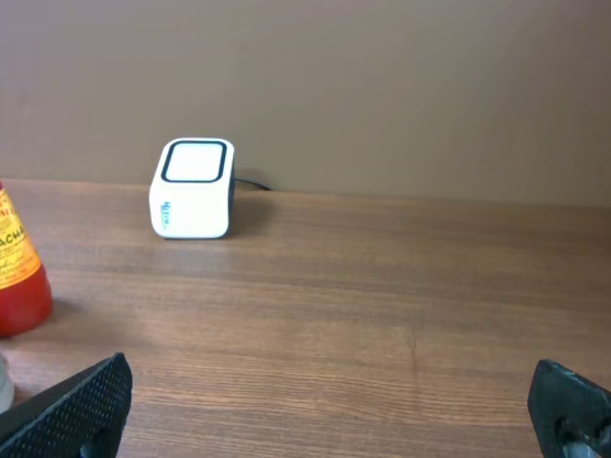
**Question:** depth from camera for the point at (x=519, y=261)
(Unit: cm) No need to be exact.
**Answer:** 47 centimetres from the camera.

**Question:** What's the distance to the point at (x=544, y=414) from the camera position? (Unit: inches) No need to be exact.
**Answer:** Close to 3 inches.

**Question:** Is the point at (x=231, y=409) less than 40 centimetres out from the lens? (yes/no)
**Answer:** yes

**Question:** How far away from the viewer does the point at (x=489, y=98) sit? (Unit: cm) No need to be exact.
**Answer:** It's about 55 centimetres away.

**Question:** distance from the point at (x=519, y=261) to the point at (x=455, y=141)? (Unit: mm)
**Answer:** My estimate is 202 millimetres.

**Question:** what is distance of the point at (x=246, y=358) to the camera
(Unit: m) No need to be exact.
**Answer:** I'd say 0.34 metres.

